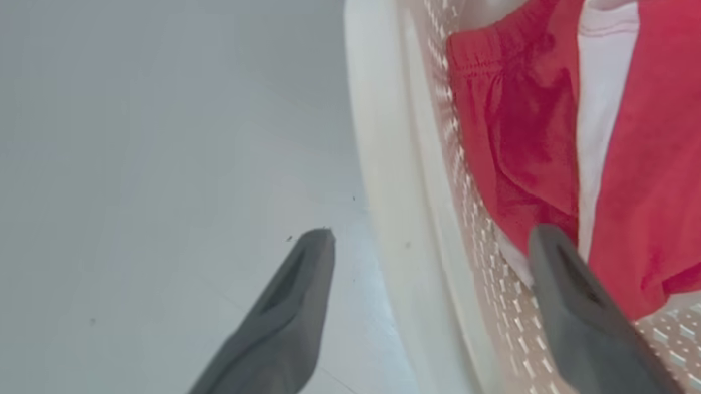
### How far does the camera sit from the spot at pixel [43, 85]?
Roughly 24.7 cm from the viewpoint.

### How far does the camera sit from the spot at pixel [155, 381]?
Roughly 27.1 cm from the viewpoint.

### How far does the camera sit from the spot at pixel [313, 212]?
Roughly 24.0 cm from the viewpoint.

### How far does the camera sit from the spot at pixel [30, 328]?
Roughly 27.7 cm from the viewpoint.

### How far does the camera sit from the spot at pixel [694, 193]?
Roughly 14.2 cm from the viewpoint.

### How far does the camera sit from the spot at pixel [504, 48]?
Roughly 16.6 cm from the viewpoint.

